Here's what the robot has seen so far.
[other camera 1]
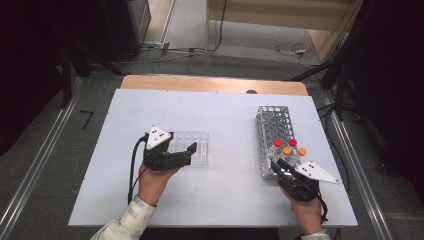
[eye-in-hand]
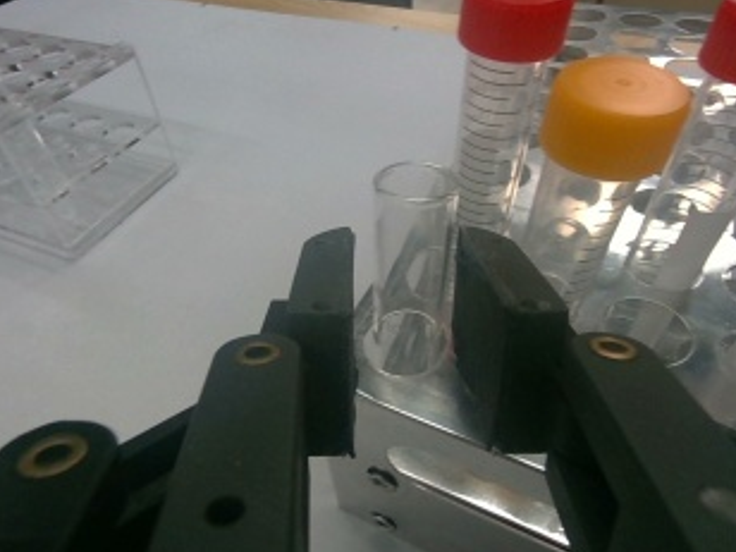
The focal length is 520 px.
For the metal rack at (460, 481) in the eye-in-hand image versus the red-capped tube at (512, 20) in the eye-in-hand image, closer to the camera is the red-capped tube.
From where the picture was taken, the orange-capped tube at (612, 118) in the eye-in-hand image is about 7.6 centimetres away.
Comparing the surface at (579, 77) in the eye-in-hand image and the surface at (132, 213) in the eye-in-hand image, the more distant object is the surface at (132, 213) in the eye-in-hand image.
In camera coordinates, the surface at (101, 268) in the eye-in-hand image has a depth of 24.4 centimetres.
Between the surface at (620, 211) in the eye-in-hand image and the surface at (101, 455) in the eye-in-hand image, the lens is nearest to the surface at (101, 455) in the eye-in-hand image.
